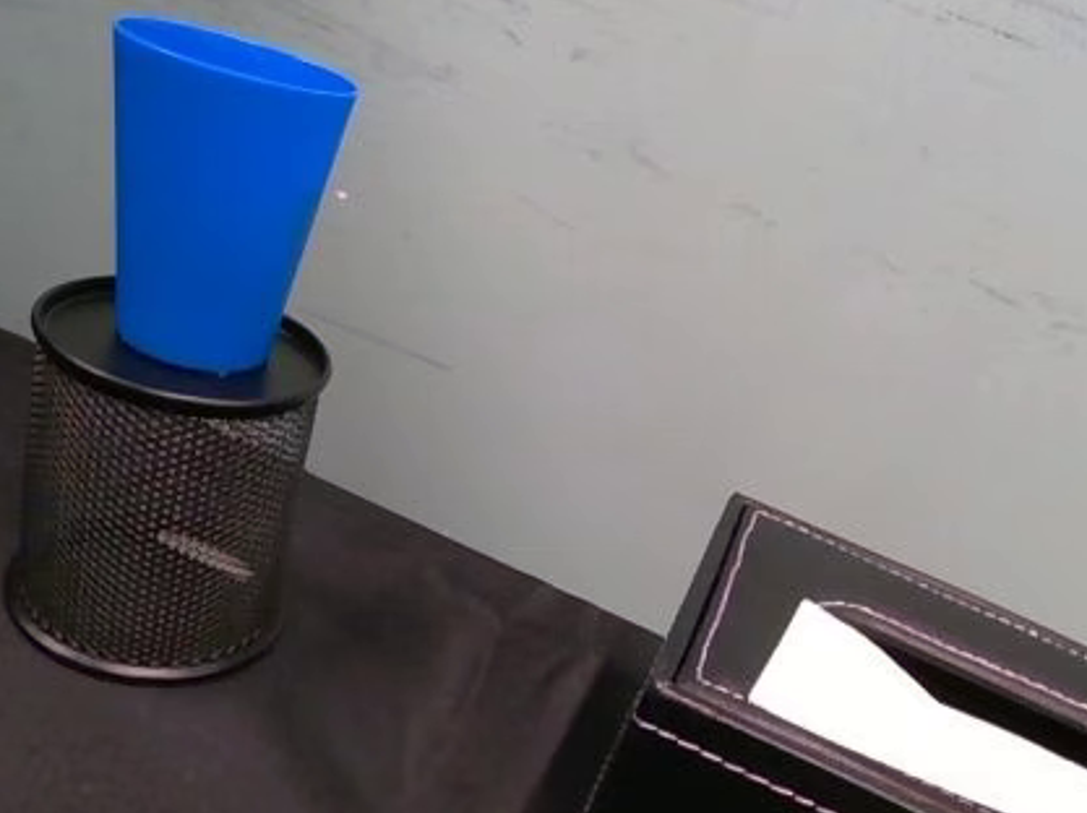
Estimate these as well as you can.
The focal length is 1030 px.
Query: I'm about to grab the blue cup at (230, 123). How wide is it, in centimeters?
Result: I'd estimate 5.1 cm.
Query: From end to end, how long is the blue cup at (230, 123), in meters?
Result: Somewhere around 0.094 m.
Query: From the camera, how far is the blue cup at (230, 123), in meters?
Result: Close to 0.247 m.
